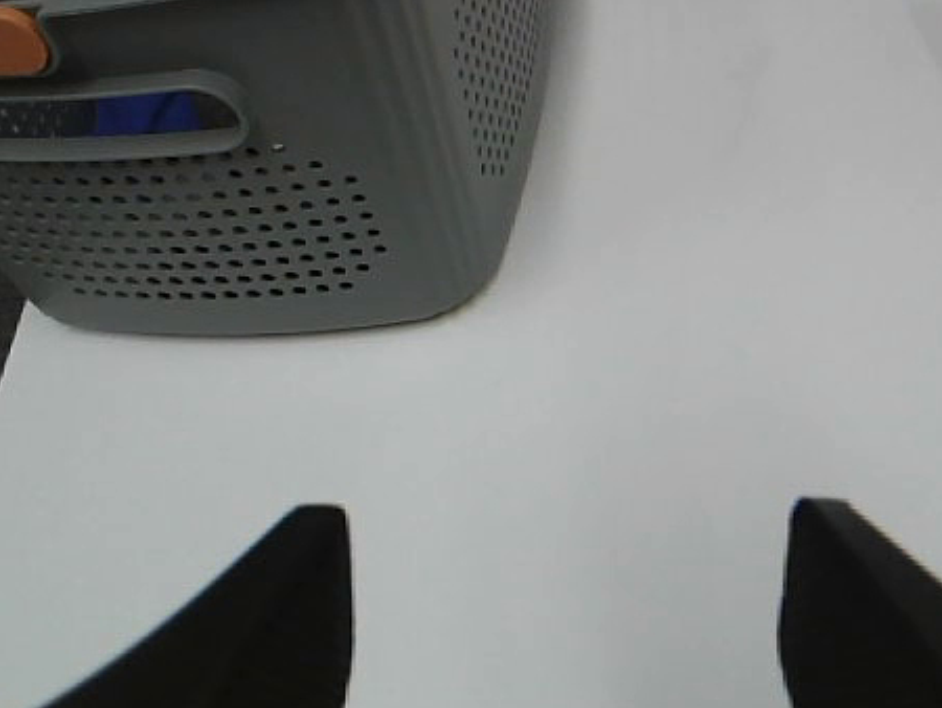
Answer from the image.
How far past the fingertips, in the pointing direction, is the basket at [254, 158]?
Approximately 277 millimetres.
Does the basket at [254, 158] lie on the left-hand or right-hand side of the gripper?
Should be left.
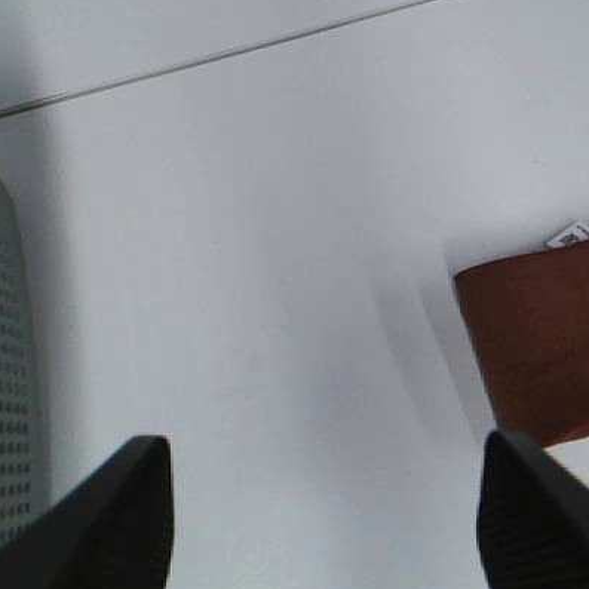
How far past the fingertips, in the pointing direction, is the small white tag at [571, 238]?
Approximately 325 millimetres.
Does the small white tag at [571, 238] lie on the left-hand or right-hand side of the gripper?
Should be right.
